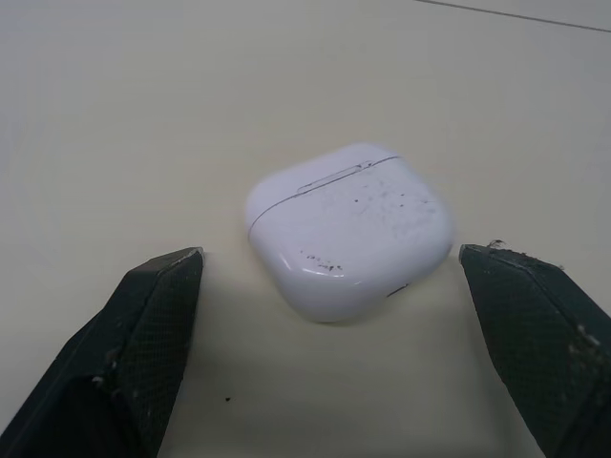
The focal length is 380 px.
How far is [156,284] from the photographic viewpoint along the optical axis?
71mm

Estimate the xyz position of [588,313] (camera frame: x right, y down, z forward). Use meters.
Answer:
(0.047, 0.014, 0.062)

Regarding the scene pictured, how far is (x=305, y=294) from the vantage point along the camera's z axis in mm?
84

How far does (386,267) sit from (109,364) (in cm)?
5.8

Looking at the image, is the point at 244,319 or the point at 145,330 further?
the point at 244,319

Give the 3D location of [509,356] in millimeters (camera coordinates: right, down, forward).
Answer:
(42, 26, 76)

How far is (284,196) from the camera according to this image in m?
0.095

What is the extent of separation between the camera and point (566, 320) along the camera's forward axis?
61mm

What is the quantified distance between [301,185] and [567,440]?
0.073 m

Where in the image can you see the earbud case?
(348, 230)

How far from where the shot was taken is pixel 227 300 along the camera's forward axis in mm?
98

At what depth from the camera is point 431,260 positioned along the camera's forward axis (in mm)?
91

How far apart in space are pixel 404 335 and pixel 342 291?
0.97 inches

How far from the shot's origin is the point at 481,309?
85 millimetres

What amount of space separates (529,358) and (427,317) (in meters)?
0.031

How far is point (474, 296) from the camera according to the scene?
3.42 inches

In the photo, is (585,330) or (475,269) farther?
(475,269)
